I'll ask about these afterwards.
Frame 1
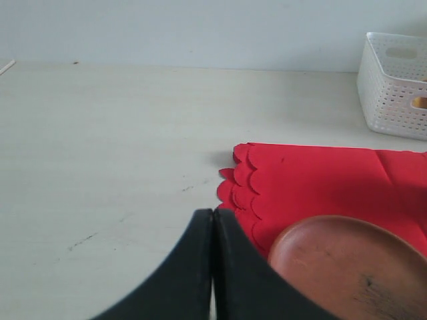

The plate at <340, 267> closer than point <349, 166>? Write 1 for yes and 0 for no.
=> 1
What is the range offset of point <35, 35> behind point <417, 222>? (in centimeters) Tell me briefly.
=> Around 26.4 cm, I think.
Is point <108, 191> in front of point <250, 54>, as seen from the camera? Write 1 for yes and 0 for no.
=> 1
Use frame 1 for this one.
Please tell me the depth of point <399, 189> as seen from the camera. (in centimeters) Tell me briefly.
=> Its depth is about 38.0 cm.
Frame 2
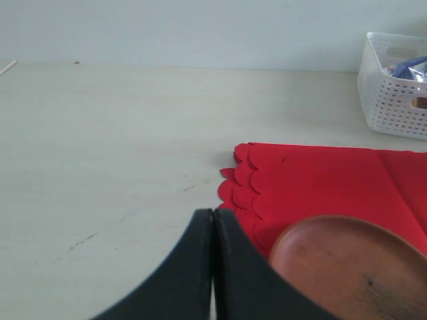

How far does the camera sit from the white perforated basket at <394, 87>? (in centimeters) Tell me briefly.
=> Looks like 43.3 cm.
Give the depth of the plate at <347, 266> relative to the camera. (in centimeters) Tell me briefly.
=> 28.6 cm, roughly.
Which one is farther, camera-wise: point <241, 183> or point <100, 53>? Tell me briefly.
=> point <100, 53>
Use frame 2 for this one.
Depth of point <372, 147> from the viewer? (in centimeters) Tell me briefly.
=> It's 44.7 cm away.
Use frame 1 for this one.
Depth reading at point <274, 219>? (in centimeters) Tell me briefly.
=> About 33.3 cm from the camera.
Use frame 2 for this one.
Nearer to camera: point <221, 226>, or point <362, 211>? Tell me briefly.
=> Going with point <221, 226>.
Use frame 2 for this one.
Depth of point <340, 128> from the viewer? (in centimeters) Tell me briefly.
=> It's 48.3 cm away.
